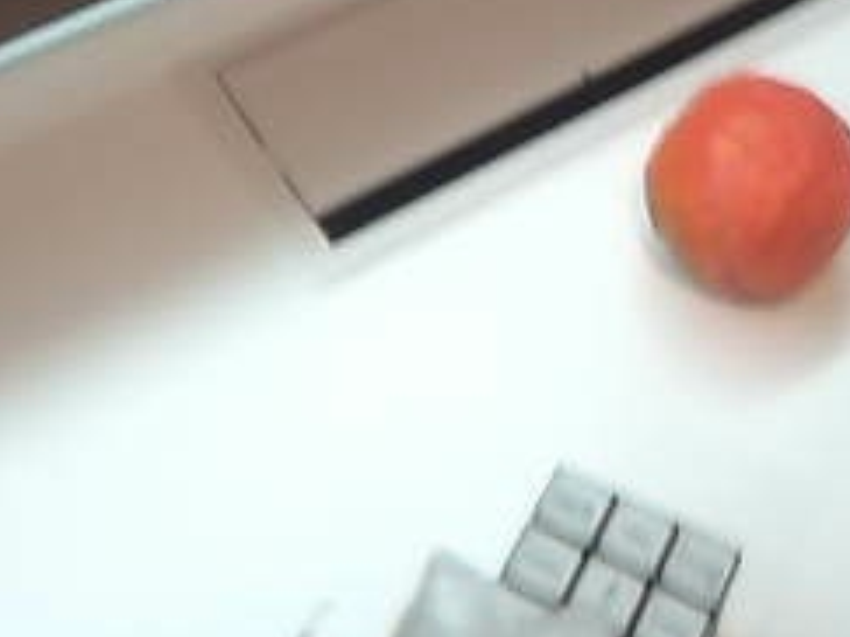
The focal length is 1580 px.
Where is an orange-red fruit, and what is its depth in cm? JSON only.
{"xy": [750, 187], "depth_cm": 50.0}
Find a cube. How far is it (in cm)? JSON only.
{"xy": [620, 621], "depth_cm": 42.2}
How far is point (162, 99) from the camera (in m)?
0.590
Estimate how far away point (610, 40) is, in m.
0.614
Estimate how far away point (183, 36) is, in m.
0.609
